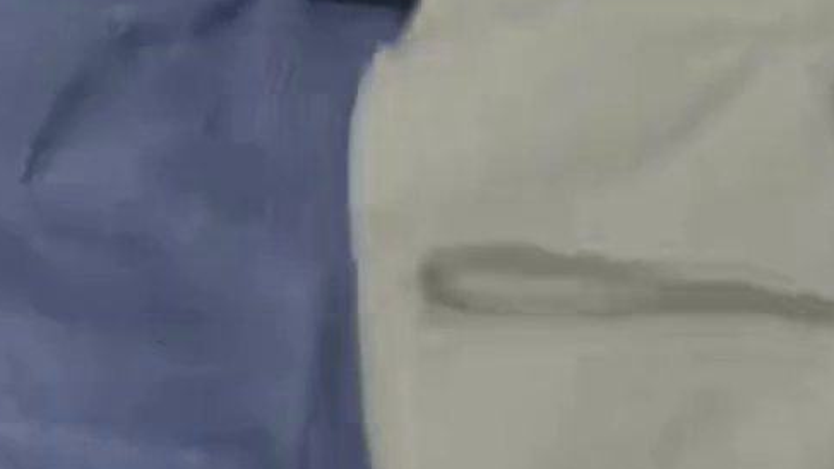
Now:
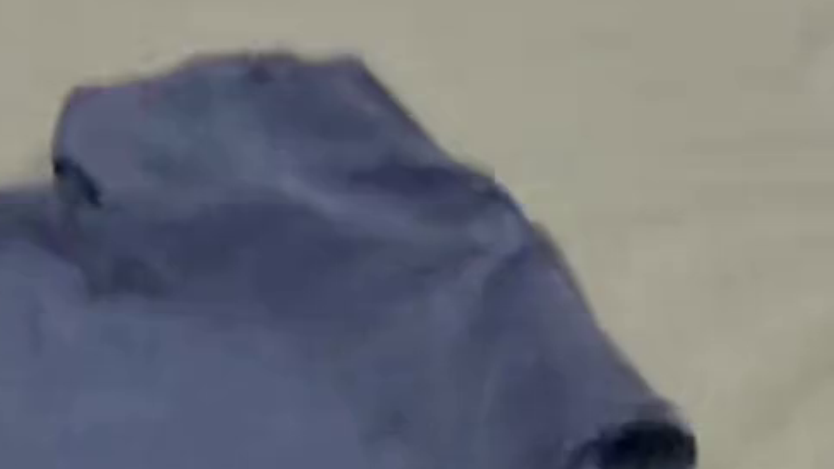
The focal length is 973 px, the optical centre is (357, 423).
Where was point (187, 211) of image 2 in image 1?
out of view
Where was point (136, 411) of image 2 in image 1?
out of view
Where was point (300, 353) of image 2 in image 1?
out of view
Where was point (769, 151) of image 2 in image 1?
out of view
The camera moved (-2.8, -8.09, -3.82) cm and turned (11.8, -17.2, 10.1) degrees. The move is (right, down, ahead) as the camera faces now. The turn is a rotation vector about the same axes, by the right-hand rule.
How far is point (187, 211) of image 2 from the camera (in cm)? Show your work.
Match in image 1: out of view, so can't triangulate
Depth: about 37.7 cm
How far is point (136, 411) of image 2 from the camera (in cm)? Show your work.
Match in image 1: out of view, so can't triangulate
Depth: about 33.4 cm
